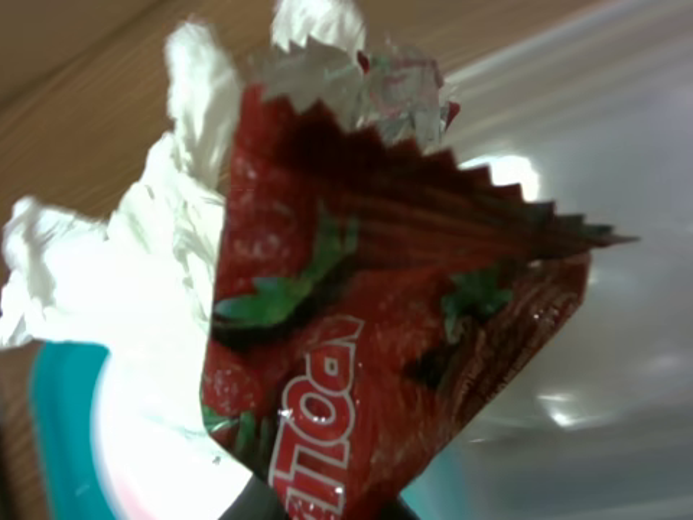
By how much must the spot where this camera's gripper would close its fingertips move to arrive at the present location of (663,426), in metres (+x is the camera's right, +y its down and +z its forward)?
(0.170, 0.052, 0.156)

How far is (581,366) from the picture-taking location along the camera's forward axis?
0.26 meters

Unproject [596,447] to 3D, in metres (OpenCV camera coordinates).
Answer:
(0.134, 0.101, 0.258)

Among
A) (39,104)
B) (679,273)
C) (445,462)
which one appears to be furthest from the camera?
(39,104)

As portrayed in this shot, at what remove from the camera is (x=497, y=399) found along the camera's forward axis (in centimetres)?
27.3

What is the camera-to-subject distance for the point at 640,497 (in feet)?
0.83

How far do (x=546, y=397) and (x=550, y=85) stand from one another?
17.6 centimetres

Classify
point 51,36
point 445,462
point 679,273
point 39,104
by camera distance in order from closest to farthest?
1. point 679,273
2. point 445,462
3. point 51,36
4. point 39,104

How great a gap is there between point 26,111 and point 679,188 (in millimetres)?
481

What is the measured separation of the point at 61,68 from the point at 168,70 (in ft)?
0.36

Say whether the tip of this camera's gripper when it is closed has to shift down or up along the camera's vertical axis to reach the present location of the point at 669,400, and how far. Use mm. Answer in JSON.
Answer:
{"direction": "down", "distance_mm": 39}

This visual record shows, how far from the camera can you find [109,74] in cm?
36.6

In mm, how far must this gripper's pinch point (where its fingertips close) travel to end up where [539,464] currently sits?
220

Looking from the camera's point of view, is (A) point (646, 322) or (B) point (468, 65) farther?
(B) point (468, 65)

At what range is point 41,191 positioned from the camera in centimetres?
38.0

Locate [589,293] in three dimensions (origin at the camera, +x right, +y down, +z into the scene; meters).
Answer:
(0.132, 0.019, 0.262)

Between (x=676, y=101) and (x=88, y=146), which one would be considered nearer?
(x=676, y=101)

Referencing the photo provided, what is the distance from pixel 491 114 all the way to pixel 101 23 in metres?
0.30

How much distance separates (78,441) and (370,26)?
375 mm

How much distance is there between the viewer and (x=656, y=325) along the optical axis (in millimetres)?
254

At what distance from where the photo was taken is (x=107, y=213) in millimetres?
361

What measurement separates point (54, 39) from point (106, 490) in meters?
0.35

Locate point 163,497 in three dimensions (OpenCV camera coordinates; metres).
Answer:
(-0.130, 0.169, 0.324)

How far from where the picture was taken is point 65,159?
374mm

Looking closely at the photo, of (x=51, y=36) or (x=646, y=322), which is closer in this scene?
(x=646, y=322)

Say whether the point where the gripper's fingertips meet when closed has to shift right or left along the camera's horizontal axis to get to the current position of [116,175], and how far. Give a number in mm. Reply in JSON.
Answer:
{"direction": "left", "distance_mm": 176}

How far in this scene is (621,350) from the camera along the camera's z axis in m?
0.26
